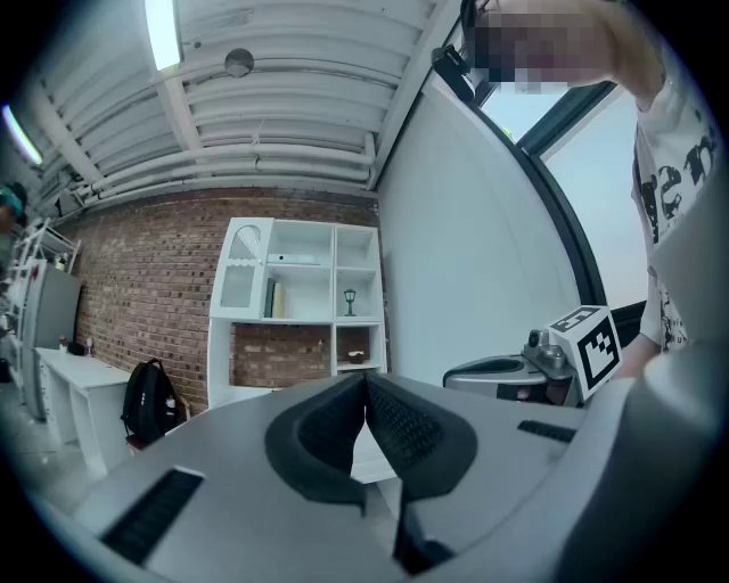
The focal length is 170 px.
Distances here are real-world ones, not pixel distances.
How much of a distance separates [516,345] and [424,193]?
3.379 ft

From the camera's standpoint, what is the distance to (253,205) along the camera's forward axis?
140.1 centimetres

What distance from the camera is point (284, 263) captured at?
39.20 inches

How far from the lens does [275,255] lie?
992 mm

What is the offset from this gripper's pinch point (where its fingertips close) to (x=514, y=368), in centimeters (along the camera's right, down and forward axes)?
(16.7, 3.9, 4.3)

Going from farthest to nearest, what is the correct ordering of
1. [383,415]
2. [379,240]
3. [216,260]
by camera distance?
1. [379,240]
2. [216,260]
3. [383,415]

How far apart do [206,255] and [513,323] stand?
203.5 centimetres

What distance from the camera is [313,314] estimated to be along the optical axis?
1.208 m

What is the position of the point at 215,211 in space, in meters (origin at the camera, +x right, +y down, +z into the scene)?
(-1.421, -0.750, 1.269)

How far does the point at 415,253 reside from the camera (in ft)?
3.734

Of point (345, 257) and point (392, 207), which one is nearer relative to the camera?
point (345, 257)

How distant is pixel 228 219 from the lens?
4.240ft

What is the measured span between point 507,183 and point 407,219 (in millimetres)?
793

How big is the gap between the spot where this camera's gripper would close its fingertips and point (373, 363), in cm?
98.0

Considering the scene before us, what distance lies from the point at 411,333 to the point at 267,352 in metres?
1.040

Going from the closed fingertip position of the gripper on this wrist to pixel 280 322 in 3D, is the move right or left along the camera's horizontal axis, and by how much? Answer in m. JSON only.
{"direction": "left", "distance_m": 0.512}

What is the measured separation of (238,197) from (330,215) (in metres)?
0.969

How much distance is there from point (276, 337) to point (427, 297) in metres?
1.081

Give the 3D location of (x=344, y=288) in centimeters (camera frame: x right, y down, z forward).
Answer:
(-13.8, -0.4, 121.7)

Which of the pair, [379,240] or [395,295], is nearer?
[395,295]

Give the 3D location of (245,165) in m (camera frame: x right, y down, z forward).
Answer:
(-1.041, -1.089, 1.144)

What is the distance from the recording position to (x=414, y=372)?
106.2 cm

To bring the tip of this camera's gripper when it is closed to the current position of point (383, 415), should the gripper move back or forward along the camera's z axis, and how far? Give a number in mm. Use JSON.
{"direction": "back", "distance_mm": 24}

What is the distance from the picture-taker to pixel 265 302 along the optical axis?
0.975 metres

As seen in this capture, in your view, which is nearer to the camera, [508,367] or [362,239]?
[508,367]

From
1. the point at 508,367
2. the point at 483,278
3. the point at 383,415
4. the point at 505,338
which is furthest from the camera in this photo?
the point at 483,278

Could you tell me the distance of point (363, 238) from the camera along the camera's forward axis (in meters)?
1.296
